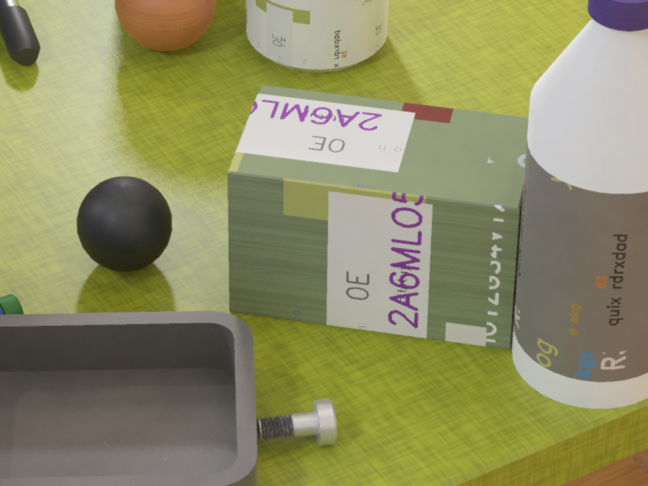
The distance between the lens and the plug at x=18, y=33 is 132.8 cm.
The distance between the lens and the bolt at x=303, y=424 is 110.8 cm.
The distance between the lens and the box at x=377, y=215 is 113.5 cm.
